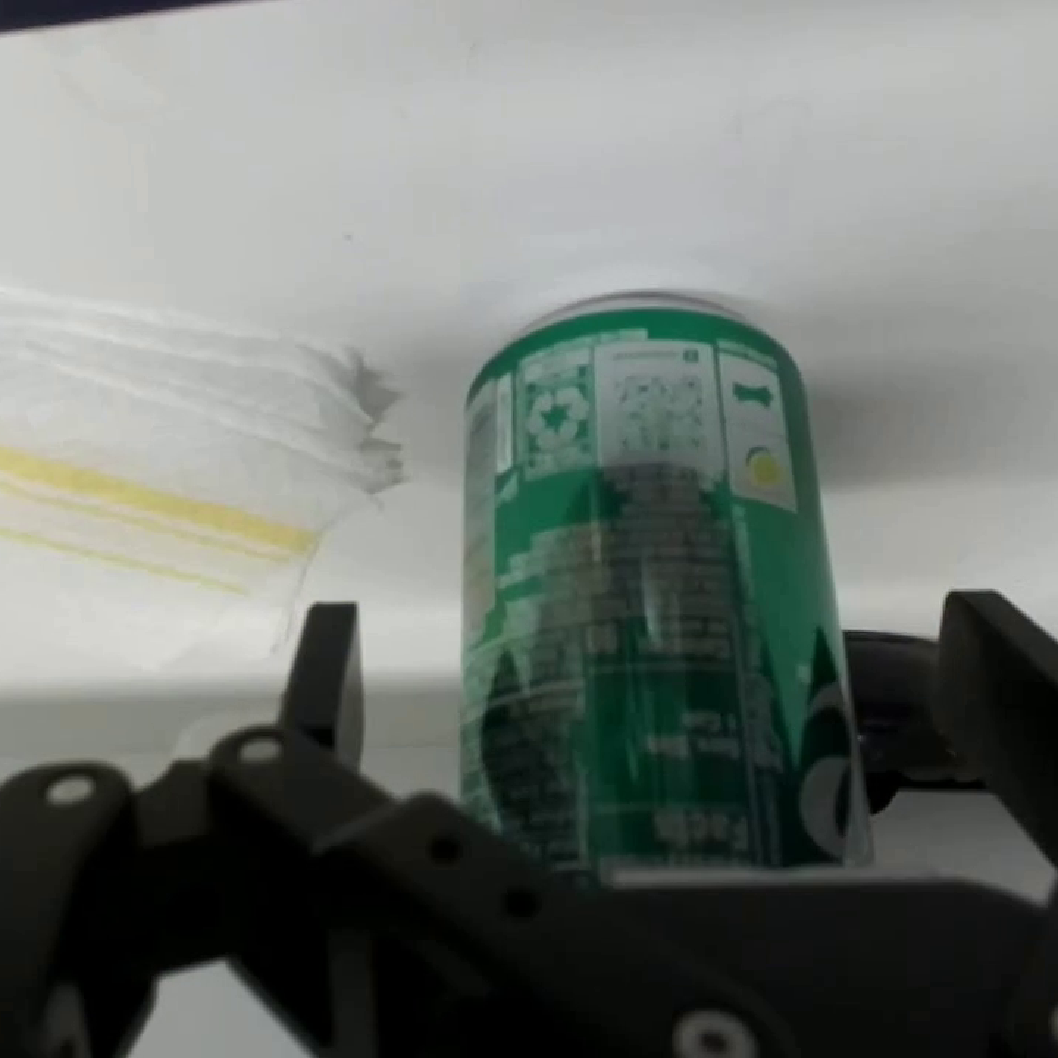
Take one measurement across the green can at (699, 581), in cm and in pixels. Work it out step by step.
Actual size ≈ 5.5 cm
Endpoints: (461, 594), (831, 574)
Size in pixels = √((831 − 461)² + (594 − 574)²) = 371 px
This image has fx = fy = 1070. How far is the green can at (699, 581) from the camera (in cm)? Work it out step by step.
Distance from the camera = focal length × actual size / size in pixels = 1070 × 5.5 / 371 = 15.9 cm
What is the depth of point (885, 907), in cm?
9.0
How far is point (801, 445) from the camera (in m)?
0.17
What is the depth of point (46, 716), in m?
0.38
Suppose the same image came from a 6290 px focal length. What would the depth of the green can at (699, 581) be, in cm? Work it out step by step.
Distance from the camera = focal length × actual size / size in pixels = 6290 × 5.5 / 371 = 93.2 cm
